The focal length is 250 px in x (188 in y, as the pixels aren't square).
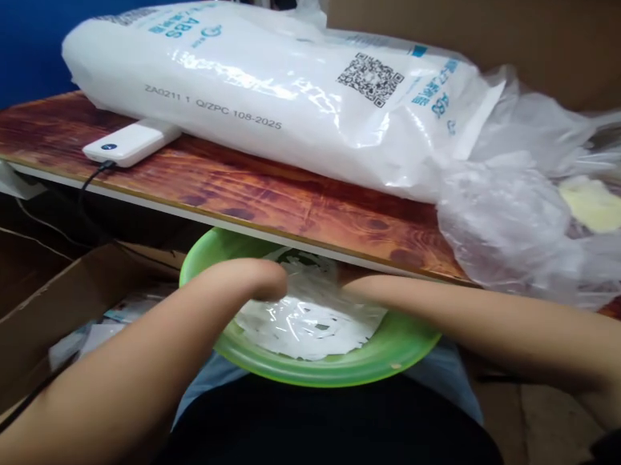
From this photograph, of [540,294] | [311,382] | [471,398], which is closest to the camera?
[311,382]

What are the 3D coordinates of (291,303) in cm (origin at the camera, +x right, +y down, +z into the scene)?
(-3.1, 15.8, 40.9)

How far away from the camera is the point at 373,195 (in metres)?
0.406

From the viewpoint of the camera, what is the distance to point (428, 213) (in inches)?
15.29

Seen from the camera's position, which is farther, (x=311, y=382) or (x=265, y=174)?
(x=265, y=174)

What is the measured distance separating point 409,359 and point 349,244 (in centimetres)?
18.1

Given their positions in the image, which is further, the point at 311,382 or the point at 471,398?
the point at 471,398

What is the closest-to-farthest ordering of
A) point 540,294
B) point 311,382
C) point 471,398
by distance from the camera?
point 311,382, point 540,294, point 471,398

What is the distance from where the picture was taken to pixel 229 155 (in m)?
0.444

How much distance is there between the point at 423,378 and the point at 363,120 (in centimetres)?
46.1

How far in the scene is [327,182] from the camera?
41.9cm

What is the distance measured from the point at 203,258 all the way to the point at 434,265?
30.1 cm

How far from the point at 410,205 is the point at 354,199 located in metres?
0.088

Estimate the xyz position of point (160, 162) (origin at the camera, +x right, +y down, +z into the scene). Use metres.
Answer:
(-0.241, -0.147, 0.411)

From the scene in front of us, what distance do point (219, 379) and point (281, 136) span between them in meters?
0.451

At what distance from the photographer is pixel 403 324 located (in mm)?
355

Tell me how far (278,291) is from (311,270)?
20.8 centimetres

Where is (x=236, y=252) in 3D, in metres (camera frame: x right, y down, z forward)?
(-0.123, 0.046, 0.413)

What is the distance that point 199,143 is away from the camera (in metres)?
0.457

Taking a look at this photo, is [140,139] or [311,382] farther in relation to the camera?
[140,139]

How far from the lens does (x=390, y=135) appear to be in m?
0.332

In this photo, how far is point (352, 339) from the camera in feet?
1.207

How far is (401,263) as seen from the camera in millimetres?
314
